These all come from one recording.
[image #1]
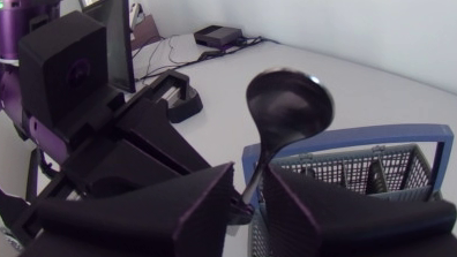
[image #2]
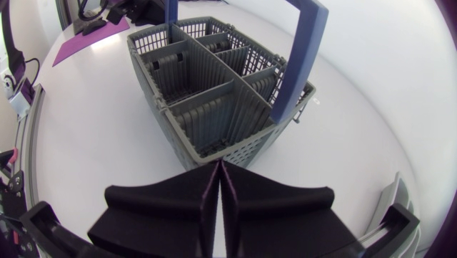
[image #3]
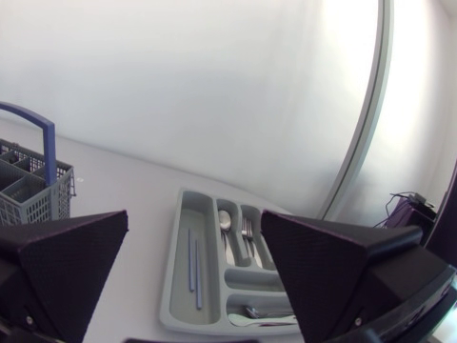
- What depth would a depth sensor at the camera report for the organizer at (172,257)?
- approximately 313 mm
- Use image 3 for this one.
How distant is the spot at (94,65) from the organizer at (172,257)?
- approximately 712 mm
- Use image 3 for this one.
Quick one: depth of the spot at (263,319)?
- approximately 283 mm
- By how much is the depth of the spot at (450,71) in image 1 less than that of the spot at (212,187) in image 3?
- 276 mm
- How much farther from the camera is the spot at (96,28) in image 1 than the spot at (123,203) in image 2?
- 78 mm
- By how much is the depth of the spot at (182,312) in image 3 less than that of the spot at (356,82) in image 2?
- 148 mm
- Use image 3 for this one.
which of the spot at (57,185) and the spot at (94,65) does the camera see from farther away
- the spot at (94,65)
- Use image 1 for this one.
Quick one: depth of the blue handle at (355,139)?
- approximately 201 mm
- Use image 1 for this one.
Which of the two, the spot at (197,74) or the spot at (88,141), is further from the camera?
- the spot at (197,74)
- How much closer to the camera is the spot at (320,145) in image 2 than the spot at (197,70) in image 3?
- 428 mm
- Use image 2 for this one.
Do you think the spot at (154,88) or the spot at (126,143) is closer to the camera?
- the spot at (154,88)
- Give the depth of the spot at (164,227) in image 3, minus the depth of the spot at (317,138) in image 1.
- 229 mm
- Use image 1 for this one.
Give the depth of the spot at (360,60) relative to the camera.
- approximately 705 mm
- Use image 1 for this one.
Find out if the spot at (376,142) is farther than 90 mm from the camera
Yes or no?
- yes
